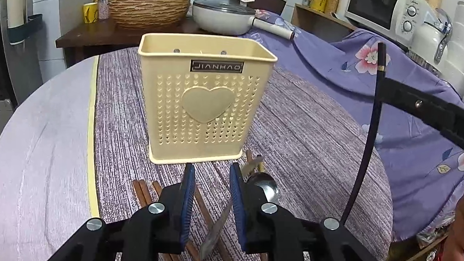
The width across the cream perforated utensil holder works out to 12.9 centimetres.
